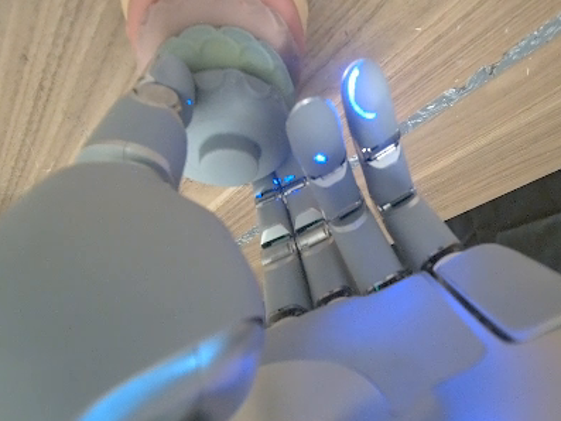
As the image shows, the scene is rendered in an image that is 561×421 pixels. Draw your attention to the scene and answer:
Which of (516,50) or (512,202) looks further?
(512,202)

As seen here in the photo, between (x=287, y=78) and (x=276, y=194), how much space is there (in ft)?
0.154

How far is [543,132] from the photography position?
30.3cm

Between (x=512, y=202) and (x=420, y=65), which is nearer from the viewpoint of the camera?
(x=420, y=65)

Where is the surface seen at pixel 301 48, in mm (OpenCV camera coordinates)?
(12, -76, 166)

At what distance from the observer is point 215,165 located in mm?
137

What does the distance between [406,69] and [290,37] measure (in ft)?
0.391

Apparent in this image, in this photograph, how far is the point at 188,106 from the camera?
113 millimetres

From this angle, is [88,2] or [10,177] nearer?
[88,2]

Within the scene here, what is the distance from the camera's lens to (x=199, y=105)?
0.128 metres

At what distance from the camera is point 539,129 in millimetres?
298

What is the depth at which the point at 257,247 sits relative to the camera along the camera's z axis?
478mm

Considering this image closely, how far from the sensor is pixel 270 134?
0.138 metres

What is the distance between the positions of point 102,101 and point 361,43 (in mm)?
175

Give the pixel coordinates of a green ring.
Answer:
[222, 55]

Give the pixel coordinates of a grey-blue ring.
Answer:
[226,141]

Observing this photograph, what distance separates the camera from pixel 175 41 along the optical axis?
131mm

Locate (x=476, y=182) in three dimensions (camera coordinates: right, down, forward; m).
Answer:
(0.259, -0.034, 0.383)

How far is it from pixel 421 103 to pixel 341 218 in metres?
0.197
